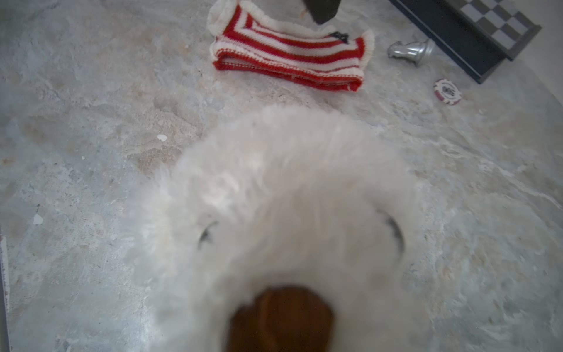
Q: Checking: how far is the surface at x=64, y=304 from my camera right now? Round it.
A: About 14 centimeters.
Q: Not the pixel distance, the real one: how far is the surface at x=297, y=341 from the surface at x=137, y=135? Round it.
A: About 21 centimeters.
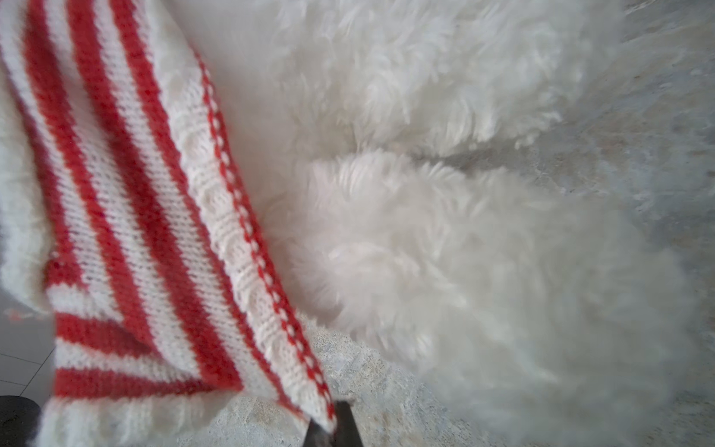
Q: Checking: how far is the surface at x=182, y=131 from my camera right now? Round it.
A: About 7 centimeters.
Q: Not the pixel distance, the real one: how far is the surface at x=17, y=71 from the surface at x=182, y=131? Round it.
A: About 4 centimeters.
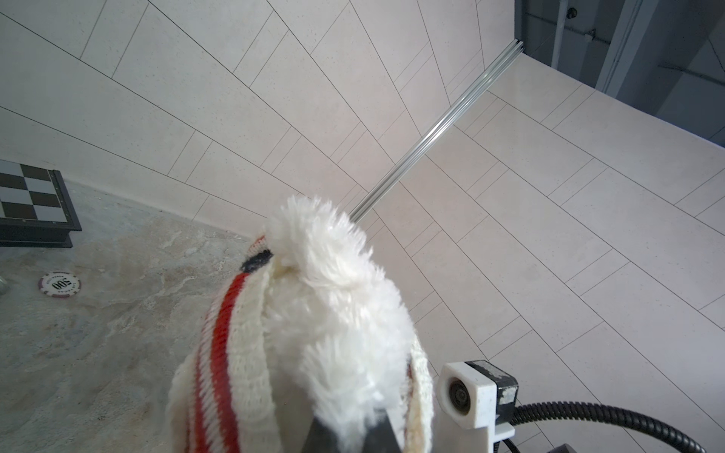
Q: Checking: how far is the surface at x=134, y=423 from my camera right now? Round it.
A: About 31 centimeters.
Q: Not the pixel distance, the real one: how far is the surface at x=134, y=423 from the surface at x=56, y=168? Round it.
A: About 45 centimeters.
